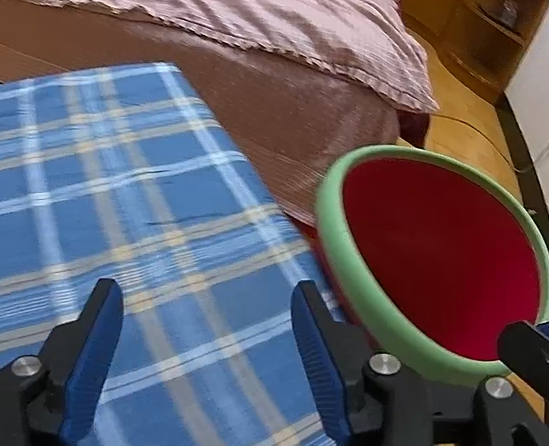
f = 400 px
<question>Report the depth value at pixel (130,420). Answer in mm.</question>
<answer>The camera is 189 mm from pixel (130,420).</answer>
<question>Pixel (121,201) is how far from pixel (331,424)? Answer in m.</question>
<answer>Best guess: 0.241 m.</answer>
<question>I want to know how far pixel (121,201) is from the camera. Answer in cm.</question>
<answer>That's 27.9 cm.</answer>
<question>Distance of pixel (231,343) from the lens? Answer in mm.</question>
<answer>I'd say 236 mm.</answer>
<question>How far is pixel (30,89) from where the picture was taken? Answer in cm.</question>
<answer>I'd estimate 32.7 cm.</answer>
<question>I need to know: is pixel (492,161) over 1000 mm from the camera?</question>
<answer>Yes</answer>
